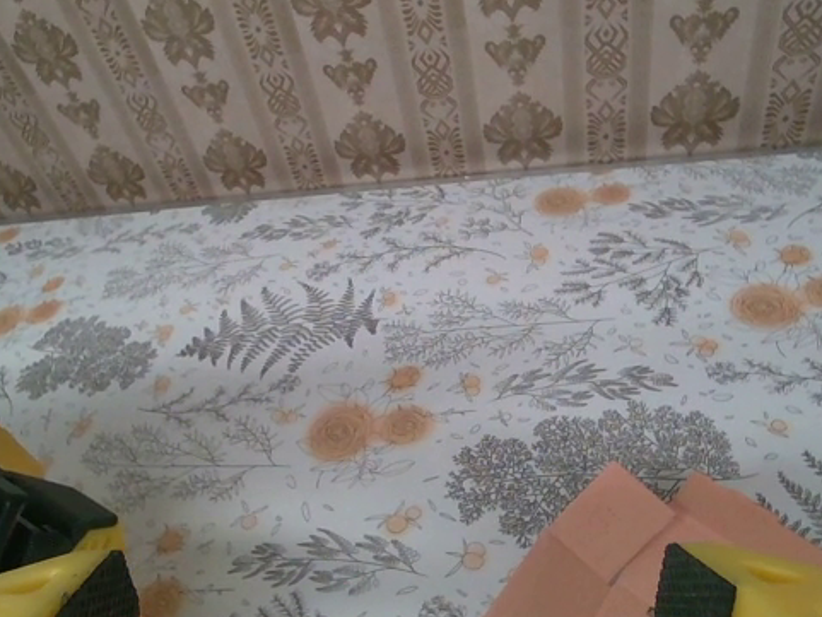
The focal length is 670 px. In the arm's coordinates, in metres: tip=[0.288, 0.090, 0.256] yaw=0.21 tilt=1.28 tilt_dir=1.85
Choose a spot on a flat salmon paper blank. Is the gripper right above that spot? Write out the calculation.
Flat salmon paper blank: at (583, 609)
Where the gripper would land: below the picture
Error right in the picture ≈ 0.038 m
Error up in the picture ≈ 0.085 m
Picture right, in the arm's axes = (cos(yaw), sin(yaw)) = (cos(0.21), sin(0.21)) = (0.978, 0.208)
Picture up, in the arm's axes = (-sin(yaw), cos(yaw)) = (-0.208, 0.978)
Move = error right × picture right + error up × picture up = 0.038 × (0.978, 0.208) + 0.085 × (-0.208, 0.978) = (0.019, 0.091) m
New position = tip + move = (0.288, 0.090) + (0.019, 0.091) = (0.307, 0.181) m
Length of the move = √(0.019² + 0.091²) = 0.093 m
Lined up (within 0.02 m)? 0.093 ≥ 0.02, so no
